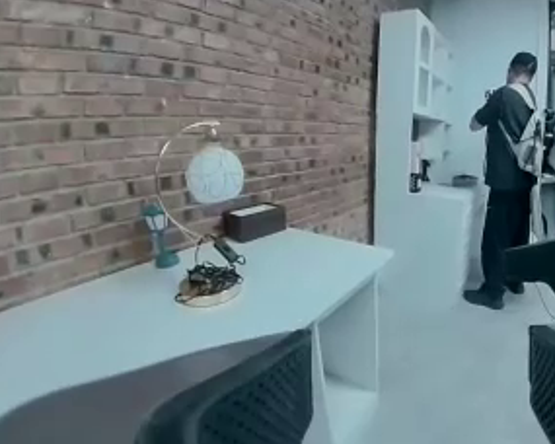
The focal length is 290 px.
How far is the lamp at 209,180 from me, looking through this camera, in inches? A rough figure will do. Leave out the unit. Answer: 27
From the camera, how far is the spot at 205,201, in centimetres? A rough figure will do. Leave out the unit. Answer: 72
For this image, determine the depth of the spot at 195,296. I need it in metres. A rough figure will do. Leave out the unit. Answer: 0.73
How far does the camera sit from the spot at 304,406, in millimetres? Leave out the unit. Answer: 93
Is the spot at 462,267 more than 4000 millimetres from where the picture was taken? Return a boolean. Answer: False
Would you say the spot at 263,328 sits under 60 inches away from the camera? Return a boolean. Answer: True
